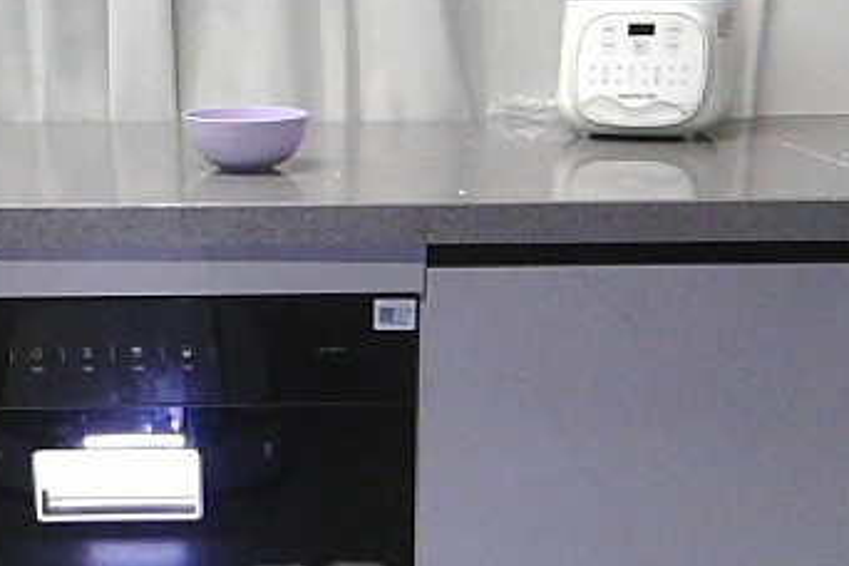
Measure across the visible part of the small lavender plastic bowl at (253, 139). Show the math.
Real size: about 11.2 cm
Edge pixels: (192, 139), (301, 139)
Apparent size = 301 - 192 = 109 px
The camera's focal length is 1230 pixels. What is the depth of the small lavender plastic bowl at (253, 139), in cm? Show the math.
Depth = focal length * real size / apparent size = 1230 * 11.2 / 109 = 126.4 cm
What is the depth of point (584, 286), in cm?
115.6
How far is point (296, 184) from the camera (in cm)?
121.8
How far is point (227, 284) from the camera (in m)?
1.154
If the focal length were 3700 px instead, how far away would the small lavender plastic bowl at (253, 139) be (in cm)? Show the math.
Depth = focal length * real size / apparent size = 3700 * 11.2 / 109 = 380.2 cm
